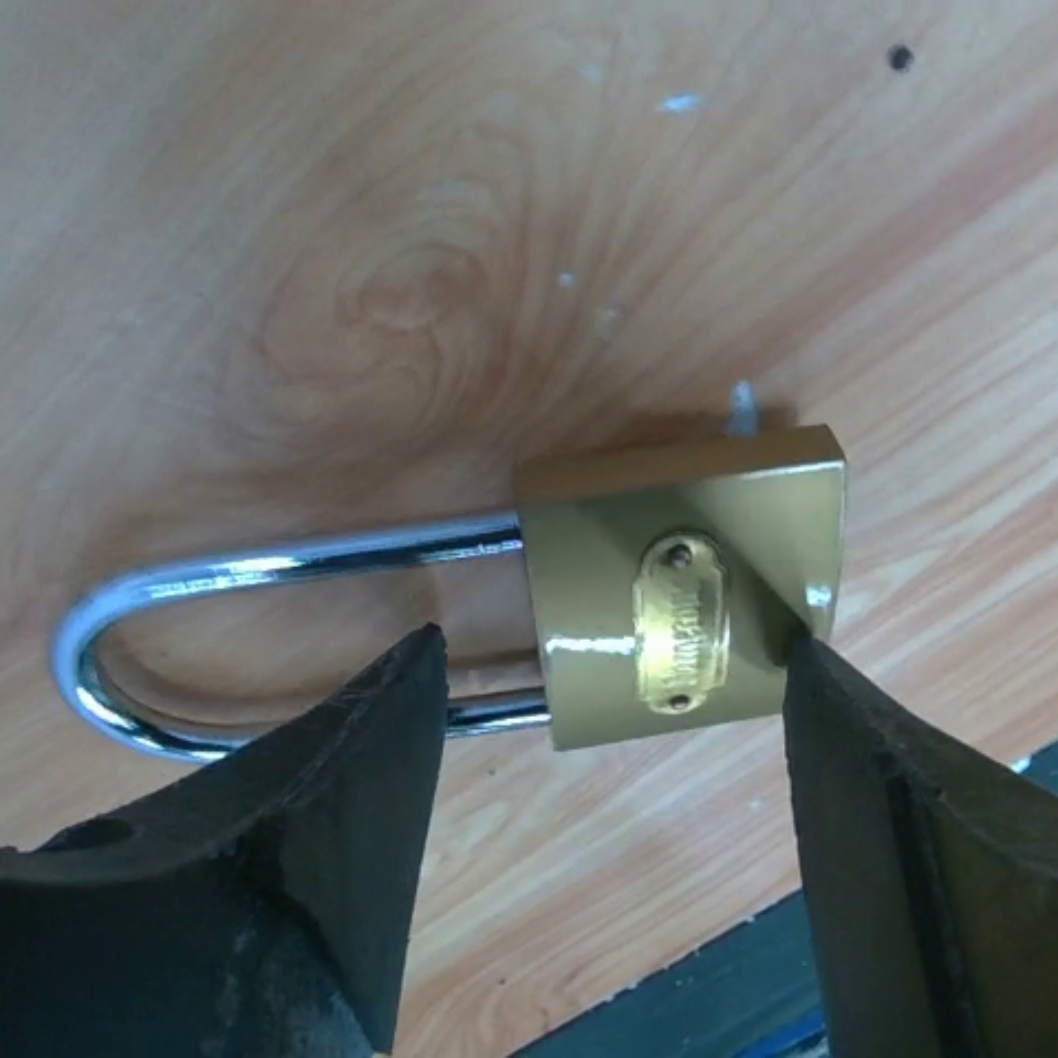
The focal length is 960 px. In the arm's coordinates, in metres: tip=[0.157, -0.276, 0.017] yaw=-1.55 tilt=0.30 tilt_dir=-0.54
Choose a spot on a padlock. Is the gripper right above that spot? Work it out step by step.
Padlock: pixel (673, 538)
Going straight down, the gripper lands at: (614, 649)
Error right in the image: about 0.007 m
Error up in the image: about 0.026 m
Image right, in the arm's axes = (cos(yaw), sin(yaw)) = (cos(-1.55), sin(-1.55)) = (0.021, -1.000)
Image up, in the arm's axes = (-sin(yaw), cos(yaw)) = (1.000, 0.021)
Move = error right * image right + error up * image up = 0.007 * (0.021, -1.000) + 0.026 * (1.000, 0.021) = (0.026, -0.006) m
Goal = tip + move = (0.157, -0.276) + (0.026, -0.006) = (0.183, -0.282) m
Distance to move = sqrt(0.026^2 + (-0.006)^2) = 0.027 m
Lined up (within 0.02 m)? 0.027 >= 0.02, so no
